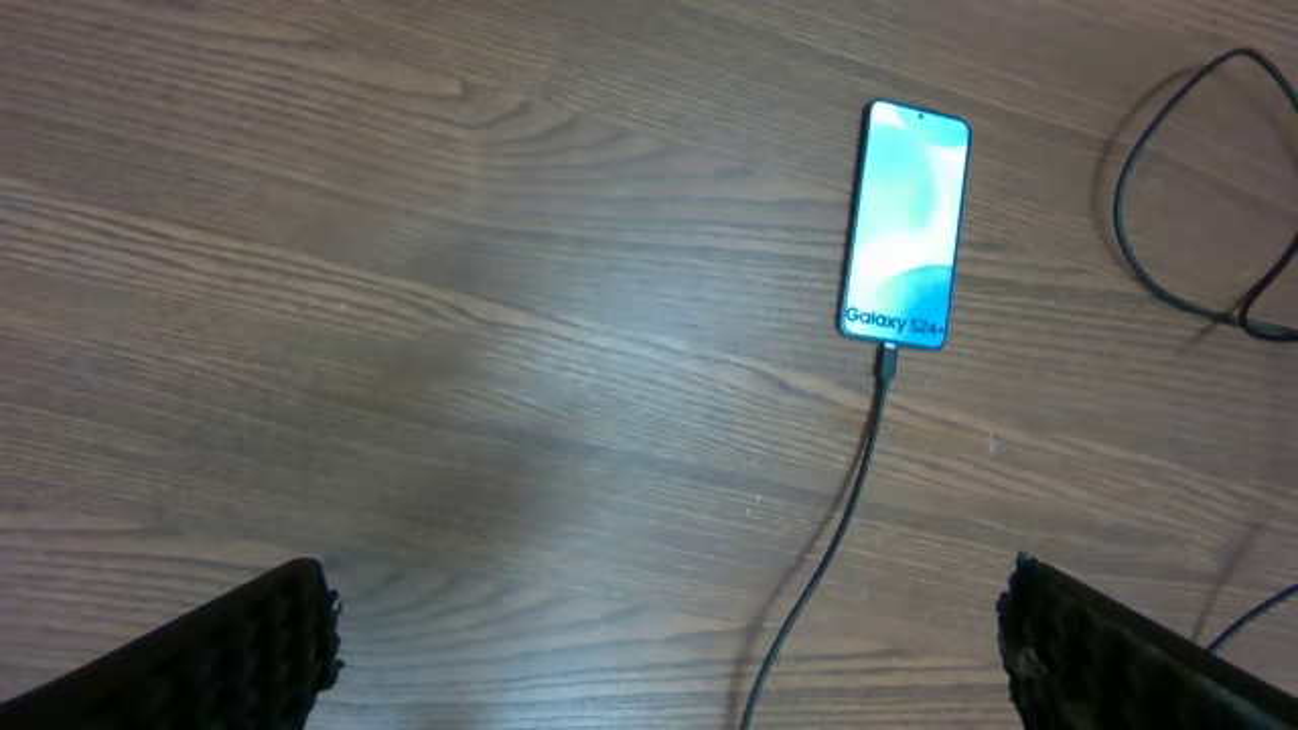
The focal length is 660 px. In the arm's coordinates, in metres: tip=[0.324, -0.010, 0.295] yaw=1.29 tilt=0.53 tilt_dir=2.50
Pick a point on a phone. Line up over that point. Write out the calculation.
Phone: at (913, 169)
Going straight down, the gripper lands at: (542, 441)
Gap right in the picture ≈ 0.237 m
Gap up in the picture ≈ 0.178 m
Picture right, in the arm's axes = (cos(yaw), sin(yaw)) = (cos(1.29), sin(1.29)) = (0.277, 0.961)
Picture up, in the arm's axes = (-sin(yaw), cos(yaw)) = (-0.961, 0.277)
Move = gap right × picture right + gap up × picture up = 0.237 × (0.277, 0.961) + 0.178 × (-0.961, 0.277) = (-0.105, 0.277) m
Target = tip + move = (0.324, -0.010) + (-0.105, 0.277) = (0.219, 0.267) m
Length of the move = √((-0.105)² + 0.277²) = 0.296 m
Lined up already (within 0.02 m)? 0.296 ≥ 0.02, so no
